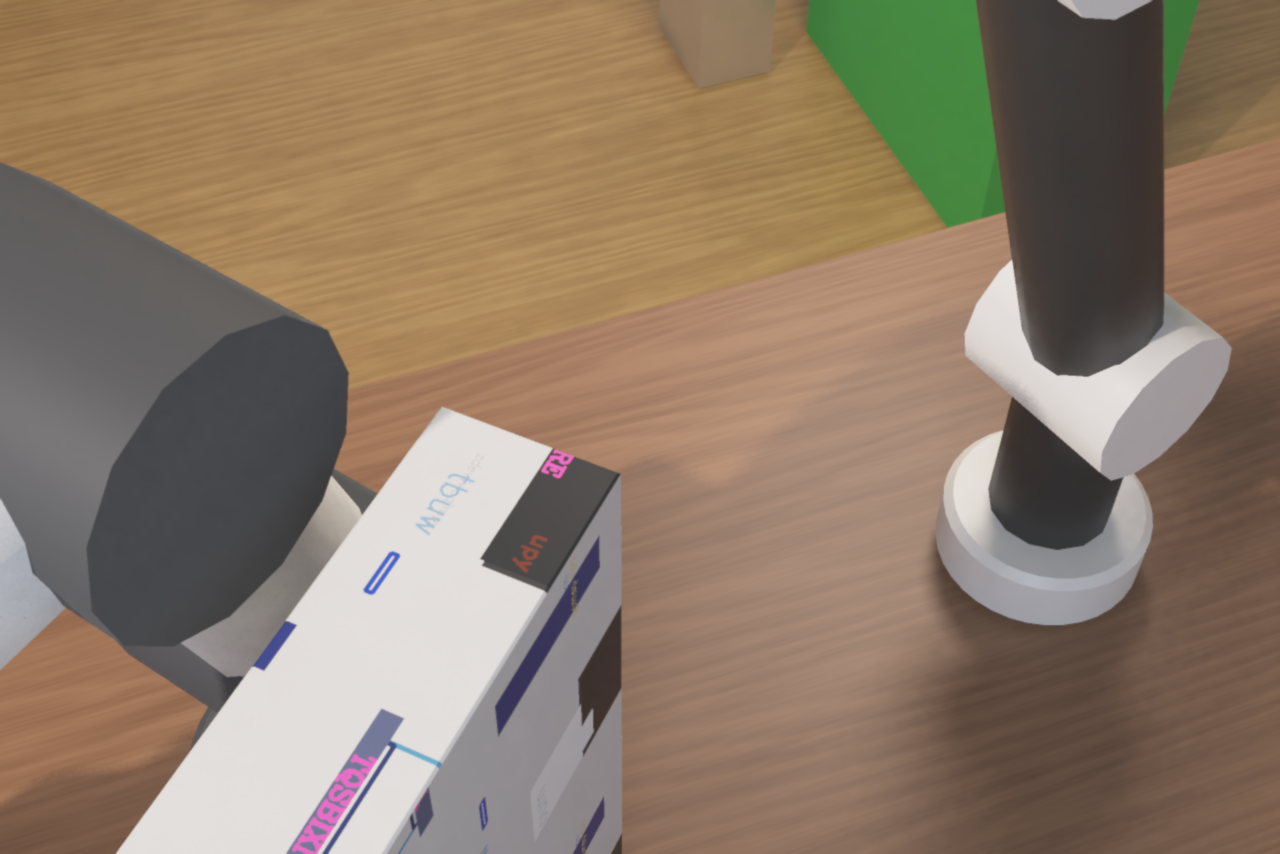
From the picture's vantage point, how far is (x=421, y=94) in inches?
80.18

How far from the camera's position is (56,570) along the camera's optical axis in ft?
1.39

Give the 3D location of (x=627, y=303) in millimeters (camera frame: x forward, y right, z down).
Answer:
(1815, -13, -131)

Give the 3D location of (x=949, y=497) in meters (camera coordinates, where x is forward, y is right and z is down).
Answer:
(0.796, 0.144, 0.033)

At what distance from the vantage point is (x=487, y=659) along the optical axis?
424 millimetres

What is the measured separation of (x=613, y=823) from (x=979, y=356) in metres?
0.26

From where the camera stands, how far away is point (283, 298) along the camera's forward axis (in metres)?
1.82

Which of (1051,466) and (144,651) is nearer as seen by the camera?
(144,651)

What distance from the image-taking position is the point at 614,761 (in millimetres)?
571

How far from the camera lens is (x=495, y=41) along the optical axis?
82.82 inches

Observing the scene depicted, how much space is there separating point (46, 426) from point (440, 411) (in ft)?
0.35

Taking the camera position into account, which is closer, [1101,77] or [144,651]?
[1101,77]

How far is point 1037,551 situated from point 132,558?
1.517ft

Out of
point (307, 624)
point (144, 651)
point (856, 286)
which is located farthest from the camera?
point (856, 286)

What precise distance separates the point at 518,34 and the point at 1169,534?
1.45 m

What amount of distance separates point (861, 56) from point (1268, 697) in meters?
1.33

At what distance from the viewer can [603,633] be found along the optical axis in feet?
1.65

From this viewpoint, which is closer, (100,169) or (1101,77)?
(1101,77)

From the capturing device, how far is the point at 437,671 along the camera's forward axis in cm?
42.1

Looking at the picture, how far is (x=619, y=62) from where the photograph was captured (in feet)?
6.82

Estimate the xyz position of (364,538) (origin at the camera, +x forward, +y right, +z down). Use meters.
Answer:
(0.447, -0.072, 0.029)

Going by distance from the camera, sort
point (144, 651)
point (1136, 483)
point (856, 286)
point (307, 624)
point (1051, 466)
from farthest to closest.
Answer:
point (856, 286) → point (1136, 483) → point (1051, 466) → point (144, 651) → point (307, 624)

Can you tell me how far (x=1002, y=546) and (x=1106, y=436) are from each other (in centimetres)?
11.3
